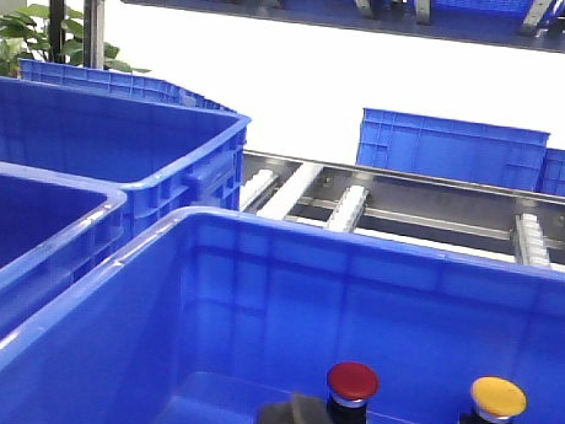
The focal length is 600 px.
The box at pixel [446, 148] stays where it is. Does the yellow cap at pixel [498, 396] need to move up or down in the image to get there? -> up
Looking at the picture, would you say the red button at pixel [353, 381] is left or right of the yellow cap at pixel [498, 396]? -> left
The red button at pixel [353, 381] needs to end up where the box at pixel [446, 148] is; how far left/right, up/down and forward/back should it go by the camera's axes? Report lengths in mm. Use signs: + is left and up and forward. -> [-279, 347, 813]
